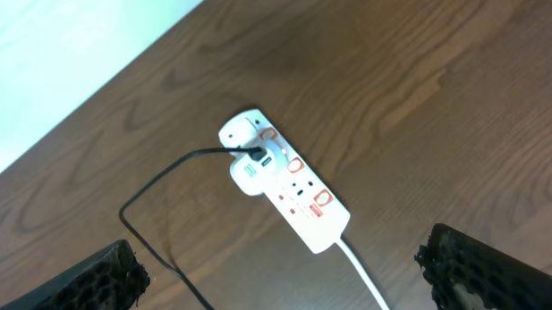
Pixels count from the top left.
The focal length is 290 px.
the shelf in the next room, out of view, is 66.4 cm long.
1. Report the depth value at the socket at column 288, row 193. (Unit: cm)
Approx. 37.3 cm
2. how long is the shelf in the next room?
66.4 cm
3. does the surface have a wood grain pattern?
yes, you can see wood grain all over it.
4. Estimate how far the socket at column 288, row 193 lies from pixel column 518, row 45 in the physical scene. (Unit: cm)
Approx. 35.5 cm
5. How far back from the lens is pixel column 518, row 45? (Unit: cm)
Approx. 37.7 cm
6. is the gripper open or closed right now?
it's open, with a wide gap between the two dark fingers.
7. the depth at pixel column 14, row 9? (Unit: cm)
Approx. 32.0 cm
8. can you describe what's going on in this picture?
a white power strip lies on a brown wood-grain surface, with a white adapter plugged into it and a black cable running from the adapter. two dark gripper fingers show at the bottom left and right, and there's a pale area in the top left corner.
